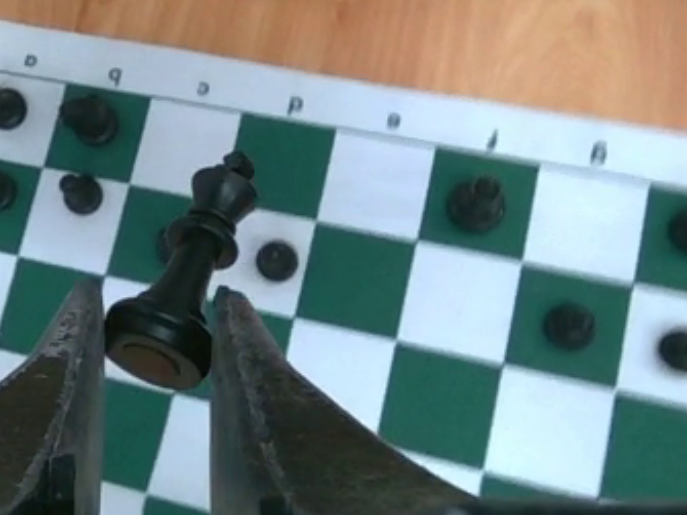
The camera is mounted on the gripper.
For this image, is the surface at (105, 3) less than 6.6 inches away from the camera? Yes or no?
No.
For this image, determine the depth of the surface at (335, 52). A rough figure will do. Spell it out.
Fourteen inches.
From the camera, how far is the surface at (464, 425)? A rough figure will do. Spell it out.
Thirteen inches.
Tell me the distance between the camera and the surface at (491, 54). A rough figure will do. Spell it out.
Fourteen inches.
